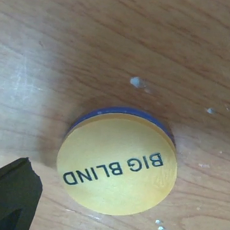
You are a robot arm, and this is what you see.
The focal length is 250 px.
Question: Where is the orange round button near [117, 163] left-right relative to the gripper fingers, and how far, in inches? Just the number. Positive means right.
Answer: -0.5

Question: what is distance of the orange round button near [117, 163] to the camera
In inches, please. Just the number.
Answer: 3.8

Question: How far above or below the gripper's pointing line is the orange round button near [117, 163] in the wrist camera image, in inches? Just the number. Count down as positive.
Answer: -0.1

